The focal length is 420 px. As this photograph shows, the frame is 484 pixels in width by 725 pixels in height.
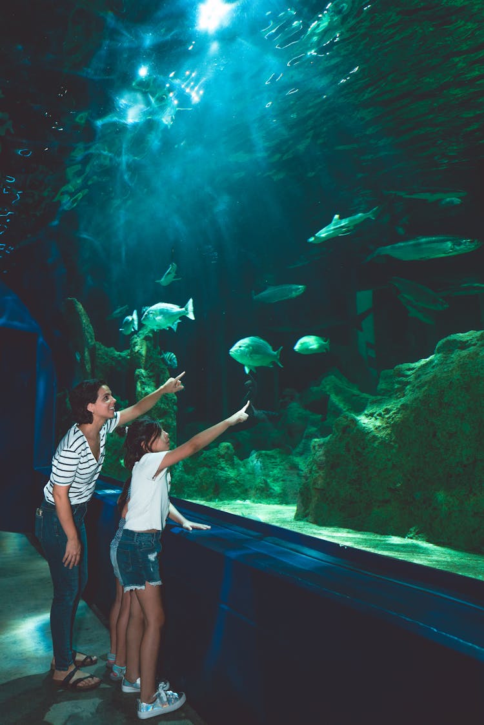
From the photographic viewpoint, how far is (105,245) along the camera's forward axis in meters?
11.2

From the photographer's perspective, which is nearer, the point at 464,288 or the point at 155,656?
the point at 155,656

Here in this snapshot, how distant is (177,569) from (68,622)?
0.85 m

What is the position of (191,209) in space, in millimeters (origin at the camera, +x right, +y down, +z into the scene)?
(-1338, -4083, 11203)

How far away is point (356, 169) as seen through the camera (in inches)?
384

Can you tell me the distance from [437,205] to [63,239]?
9235 millimetres

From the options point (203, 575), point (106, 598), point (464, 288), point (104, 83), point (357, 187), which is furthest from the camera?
point (464, 288)

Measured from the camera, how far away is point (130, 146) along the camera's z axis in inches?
298

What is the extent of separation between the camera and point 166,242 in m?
12.6

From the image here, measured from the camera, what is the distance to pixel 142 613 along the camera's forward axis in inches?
92.5

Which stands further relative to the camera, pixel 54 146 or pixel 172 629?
pixel 54 146

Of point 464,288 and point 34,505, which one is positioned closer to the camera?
point 34,505

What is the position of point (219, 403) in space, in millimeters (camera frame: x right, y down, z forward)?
(-783, 1400, 14305)

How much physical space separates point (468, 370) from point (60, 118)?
6031mm

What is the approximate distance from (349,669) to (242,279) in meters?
13.9

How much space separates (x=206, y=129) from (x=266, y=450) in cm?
697

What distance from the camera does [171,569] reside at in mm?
2518

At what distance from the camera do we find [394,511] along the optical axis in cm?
443

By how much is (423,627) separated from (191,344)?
13694mm

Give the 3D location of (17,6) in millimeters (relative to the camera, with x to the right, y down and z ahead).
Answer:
(-2201, -3482, 4098)

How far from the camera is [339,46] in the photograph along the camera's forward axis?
610 centimetres

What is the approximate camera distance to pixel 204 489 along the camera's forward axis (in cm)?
766

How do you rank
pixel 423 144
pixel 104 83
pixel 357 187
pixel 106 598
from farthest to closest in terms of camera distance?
1. pixel 357 187
2. pixel 423 144
3. pixel 104 83
4. pixel 106 598
